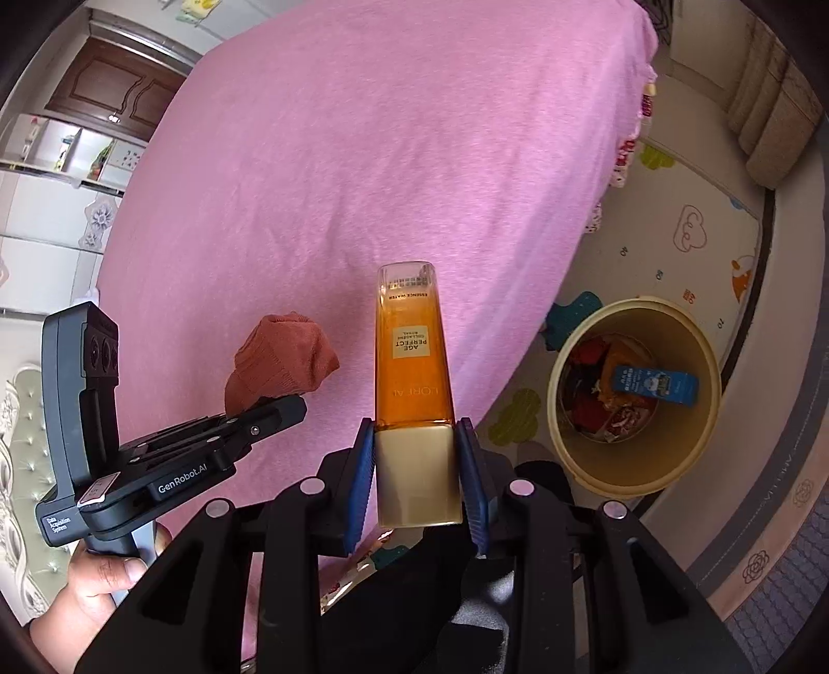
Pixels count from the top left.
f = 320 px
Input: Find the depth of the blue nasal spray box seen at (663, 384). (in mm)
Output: 382 millimeters
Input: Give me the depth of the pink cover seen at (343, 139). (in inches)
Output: 10.7 inches
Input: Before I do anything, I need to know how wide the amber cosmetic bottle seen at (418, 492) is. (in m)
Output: 0.029 meters
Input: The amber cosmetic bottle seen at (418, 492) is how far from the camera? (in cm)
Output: 10.6 centimeters
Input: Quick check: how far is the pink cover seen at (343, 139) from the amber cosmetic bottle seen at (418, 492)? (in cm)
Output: 32.2 centimeters
